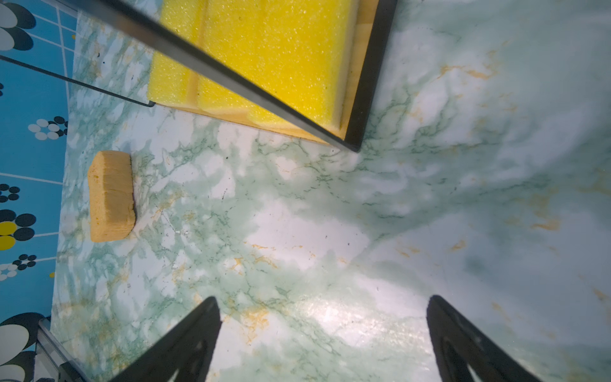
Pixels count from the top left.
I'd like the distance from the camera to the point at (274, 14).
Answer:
5.9in
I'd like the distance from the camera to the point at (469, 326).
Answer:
2.8in
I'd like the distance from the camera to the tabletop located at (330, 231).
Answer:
6.1in
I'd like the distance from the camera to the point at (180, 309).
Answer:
9.4in
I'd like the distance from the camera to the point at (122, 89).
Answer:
13.8in
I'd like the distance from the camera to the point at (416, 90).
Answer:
5.3in
